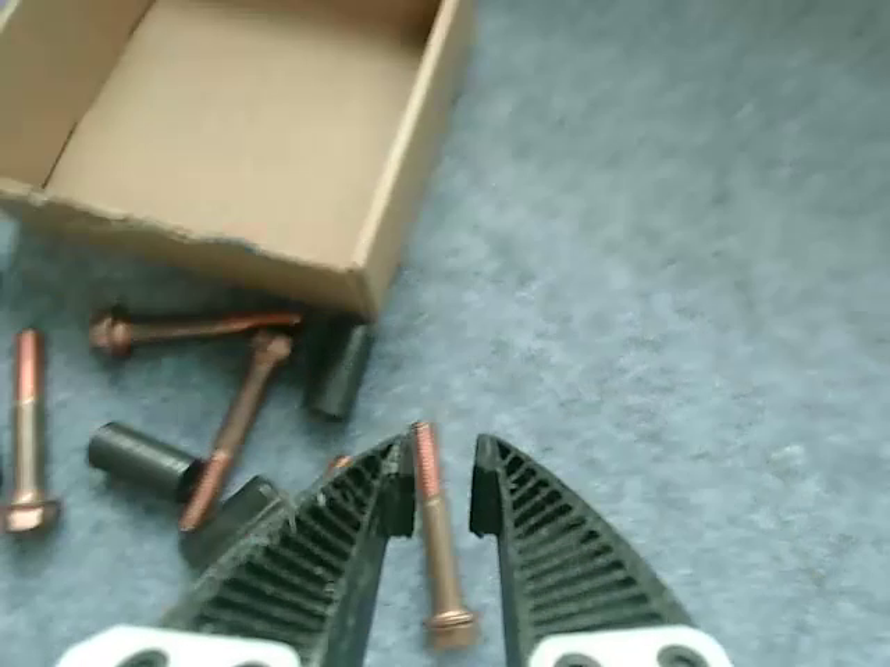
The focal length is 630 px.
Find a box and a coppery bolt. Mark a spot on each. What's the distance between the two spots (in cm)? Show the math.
Box: at (245, 142), depth ≈ 26.5 cm
Coppery bolt: at (32, 510), depth ≈ 20.5 cm
Gap in the image plane ≈ 14.7 cm
Depth gap = 26.5 − 20.5 = 6.0 cm
Straight-line distance = √(gap in the image plane² + depth gap²) = √(14.7² + 6.0²) = 15.9 cm
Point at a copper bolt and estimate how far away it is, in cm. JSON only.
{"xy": [116, 332], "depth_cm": 22.5}
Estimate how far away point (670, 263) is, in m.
0.256
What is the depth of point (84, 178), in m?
0.259
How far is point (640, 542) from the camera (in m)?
0.221
